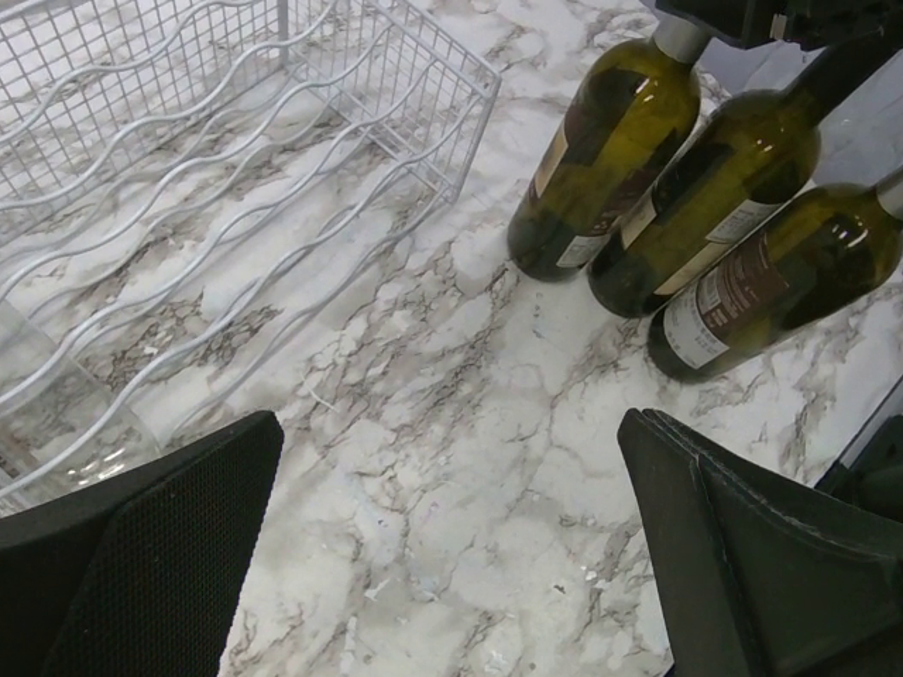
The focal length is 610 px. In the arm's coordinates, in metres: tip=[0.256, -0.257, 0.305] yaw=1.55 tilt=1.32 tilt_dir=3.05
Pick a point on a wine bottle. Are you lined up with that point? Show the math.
Wine bottle: at (740, 172)
Where the gripper would land if it went straight down: (351, 555)
Gap right in the image: about 0.198 m
Gap up in the image: about 0.203 m
Image right, in the arm's axes = (cos(yaw), sin(yaw)) = (cos(1.55), sin(1.55)) = (0.021, 1.000)
Image up, in the arm's axes = (-sin(yaw), cos(yaw)) = (-1.000, 0.021)
Move = gap right * image right + gap up * image up = 0.198 * (0.021, 1.000) + 0.203 * (-1.000, 0.021) = (-0.199, 0.202) m
New position = tip + move = (0.256, -0.257) + (-0.199, 0.202) = (0.057, -0.055) m
Distance to move = sqrt((-0.199)^2 + 0.202^2) = 0.284 m
Lined up (within 0.02 m)? 0.284 >= 0.02, so no
